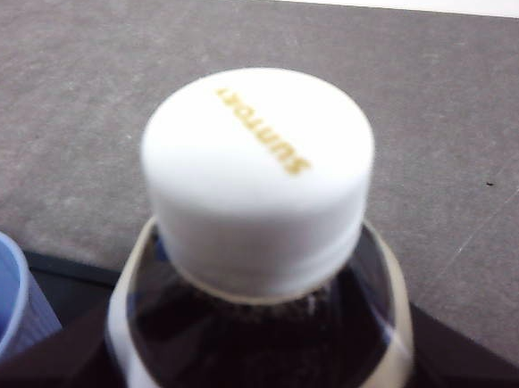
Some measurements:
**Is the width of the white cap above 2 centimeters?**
Yes

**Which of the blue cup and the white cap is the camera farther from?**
My answer is the blue cup.

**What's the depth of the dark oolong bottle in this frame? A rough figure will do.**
Approximately 6 centimeters.

